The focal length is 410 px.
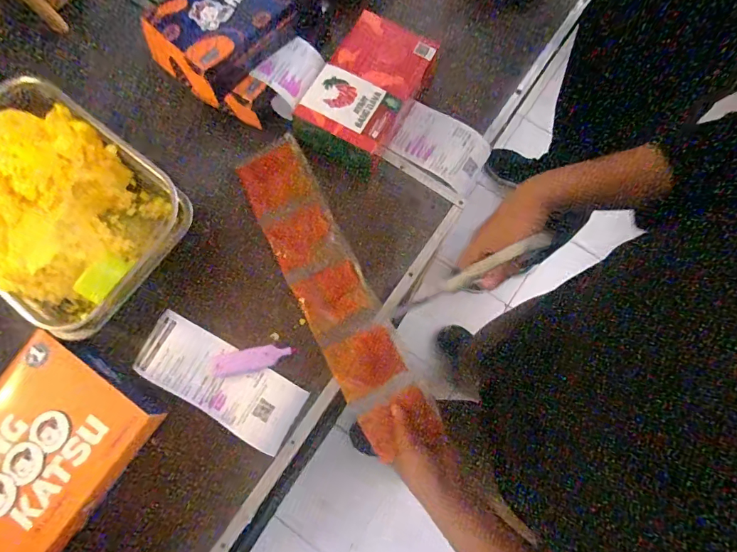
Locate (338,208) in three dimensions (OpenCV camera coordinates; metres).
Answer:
(-0.038, -0.085, 0.517)

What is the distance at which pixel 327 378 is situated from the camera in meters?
0.48

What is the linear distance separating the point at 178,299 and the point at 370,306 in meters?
0.23

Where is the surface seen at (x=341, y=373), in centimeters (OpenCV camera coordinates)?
(-3.1, 11.3, 48.2)

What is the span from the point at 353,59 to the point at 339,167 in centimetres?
12.8

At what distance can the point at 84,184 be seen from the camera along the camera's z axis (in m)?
0.49

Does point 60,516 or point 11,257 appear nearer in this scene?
point 60,516

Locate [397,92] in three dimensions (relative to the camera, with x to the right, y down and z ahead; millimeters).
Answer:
(35, -223, 502)

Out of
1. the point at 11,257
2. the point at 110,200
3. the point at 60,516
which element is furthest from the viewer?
the point at 110,200

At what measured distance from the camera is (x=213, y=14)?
0.46 m

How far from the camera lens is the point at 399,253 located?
517 mm

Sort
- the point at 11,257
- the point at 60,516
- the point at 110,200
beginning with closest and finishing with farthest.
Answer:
1. the point at 60,516
2. the point at 11,257
3. the point at 110,200

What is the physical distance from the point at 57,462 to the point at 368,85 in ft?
1.74

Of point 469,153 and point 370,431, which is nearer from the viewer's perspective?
point 370,431

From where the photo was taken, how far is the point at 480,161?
525 mm

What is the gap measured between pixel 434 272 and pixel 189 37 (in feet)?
1.26

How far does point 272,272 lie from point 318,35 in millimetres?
297

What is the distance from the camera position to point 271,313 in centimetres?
50.2

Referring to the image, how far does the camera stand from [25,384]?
1.461 feet

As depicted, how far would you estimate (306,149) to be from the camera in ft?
1.69

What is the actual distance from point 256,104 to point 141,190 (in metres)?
0.18

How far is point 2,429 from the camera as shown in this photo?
1.421 feet
